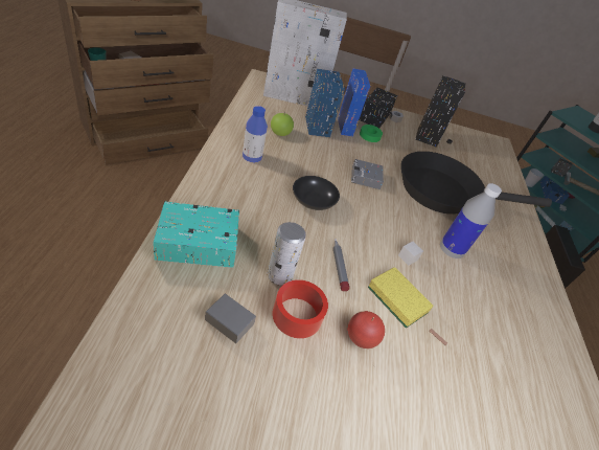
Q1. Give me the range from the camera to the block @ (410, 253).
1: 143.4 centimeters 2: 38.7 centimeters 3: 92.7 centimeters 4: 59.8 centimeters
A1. 3

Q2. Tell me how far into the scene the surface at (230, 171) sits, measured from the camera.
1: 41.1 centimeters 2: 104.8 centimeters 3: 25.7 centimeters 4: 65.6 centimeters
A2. 2

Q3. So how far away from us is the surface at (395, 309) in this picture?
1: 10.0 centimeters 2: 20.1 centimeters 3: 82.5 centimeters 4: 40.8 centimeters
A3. 3

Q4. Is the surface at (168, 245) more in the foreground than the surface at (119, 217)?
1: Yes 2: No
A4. 1

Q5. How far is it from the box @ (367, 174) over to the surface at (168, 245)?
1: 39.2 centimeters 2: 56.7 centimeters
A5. 2

